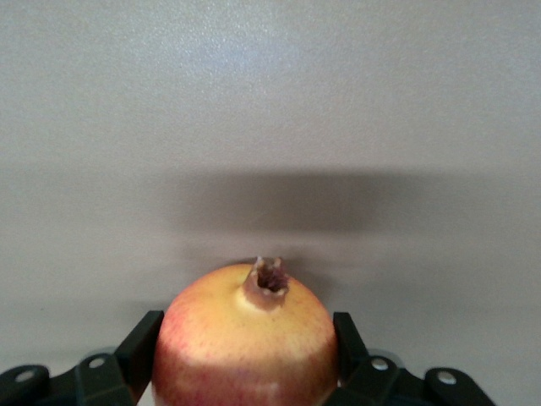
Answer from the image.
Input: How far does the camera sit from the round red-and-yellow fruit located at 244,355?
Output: roughly 10.7 centimeters
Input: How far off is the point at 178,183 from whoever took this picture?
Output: roughly 15.6 centimeters
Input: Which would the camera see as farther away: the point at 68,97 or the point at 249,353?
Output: the point at 68,97
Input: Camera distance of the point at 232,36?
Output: roughly 14.0 centimeters
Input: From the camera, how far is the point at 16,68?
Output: roughly 14.7 centimeters
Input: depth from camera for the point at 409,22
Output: roughly 13.6 centimeters
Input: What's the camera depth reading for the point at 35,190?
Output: roughly 16.0 centimeters
